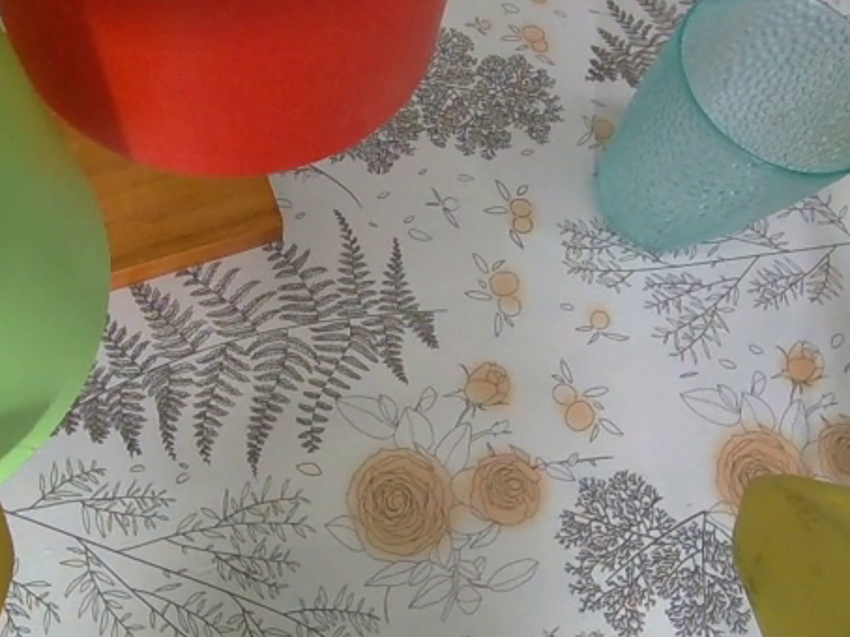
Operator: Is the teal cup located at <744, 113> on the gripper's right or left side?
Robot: right
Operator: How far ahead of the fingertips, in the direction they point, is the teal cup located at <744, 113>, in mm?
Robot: 222 mm
